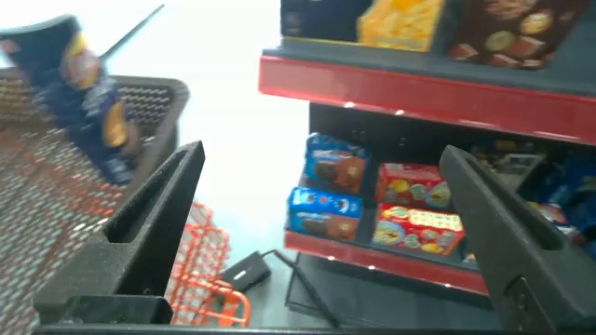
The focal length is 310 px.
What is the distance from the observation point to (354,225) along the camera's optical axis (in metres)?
0.578

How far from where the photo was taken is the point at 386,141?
2.104ft

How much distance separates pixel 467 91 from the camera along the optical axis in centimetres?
27.8

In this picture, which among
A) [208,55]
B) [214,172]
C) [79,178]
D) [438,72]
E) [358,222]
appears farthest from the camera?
[208,55]

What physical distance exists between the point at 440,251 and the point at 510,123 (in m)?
0.372

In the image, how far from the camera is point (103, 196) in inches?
14.78

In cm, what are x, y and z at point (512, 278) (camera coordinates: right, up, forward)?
(5.9, -2.9, 8.3)

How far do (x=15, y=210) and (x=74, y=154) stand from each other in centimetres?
9.2

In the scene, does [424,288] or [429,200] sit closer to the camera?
[429,200]

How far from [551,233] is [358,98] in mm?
242

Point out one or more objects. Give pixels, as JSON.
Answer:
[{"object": "black cable", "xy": [248, 270]}]

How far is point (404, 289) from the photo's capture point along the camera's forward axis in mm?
942

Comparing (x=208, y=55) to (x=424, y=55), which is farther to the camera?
(x=208, y=55)

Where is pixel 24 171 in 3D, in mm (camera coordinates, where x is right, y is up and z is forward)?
(-357, 1, 404)

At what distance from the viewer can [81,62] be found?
0.886 feet

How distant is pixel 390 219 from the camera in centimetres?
56.2

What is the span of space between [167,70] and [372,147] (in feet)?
4.730

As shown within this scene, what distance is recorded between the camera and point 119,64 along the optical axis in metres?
1.713
